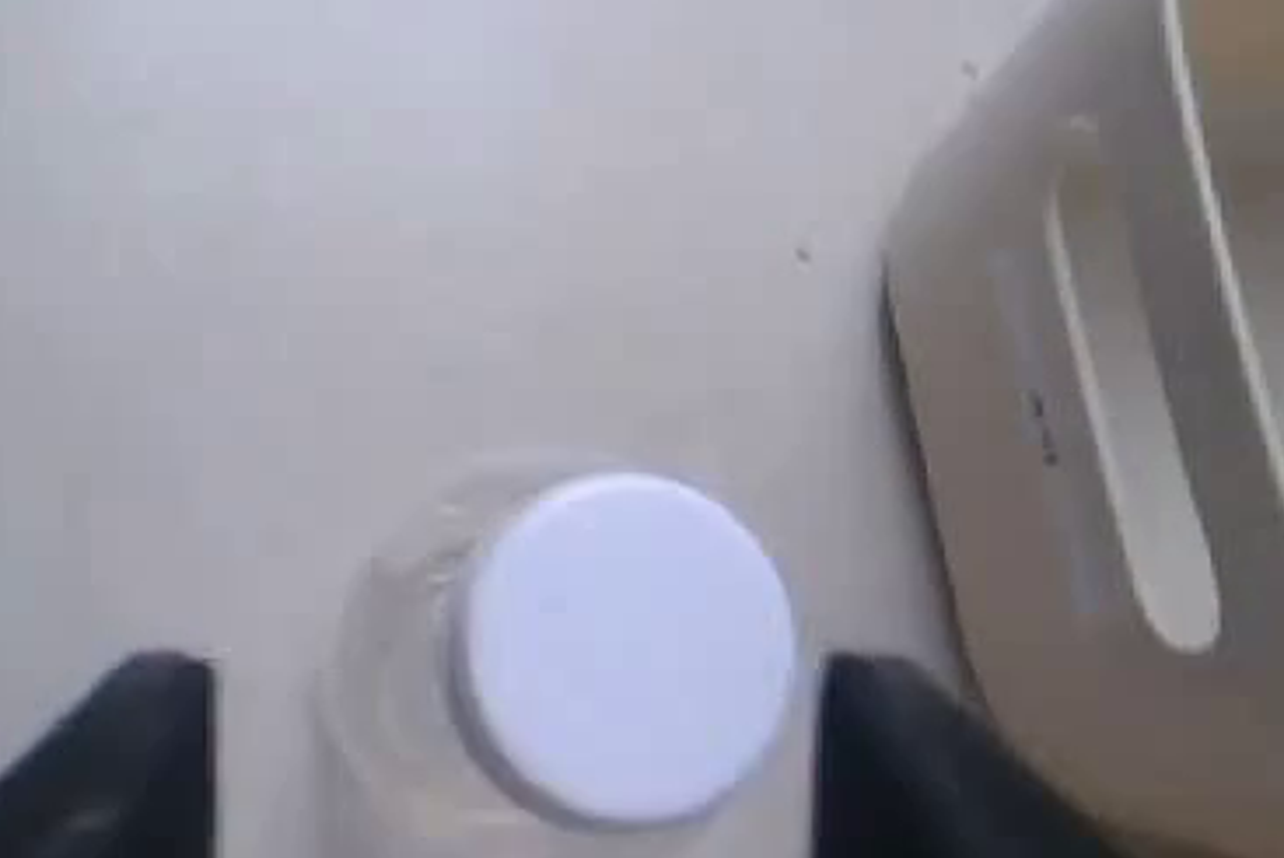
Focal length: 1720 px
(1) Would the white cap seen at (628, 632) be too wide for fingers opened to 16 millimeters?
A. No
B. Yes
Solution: B. Yes
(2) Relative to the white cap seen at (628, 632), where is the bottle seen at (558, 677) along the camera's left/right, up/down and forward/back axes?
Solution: left: 8 millimeters; down: 4 millimeters; back: 2 millimeters
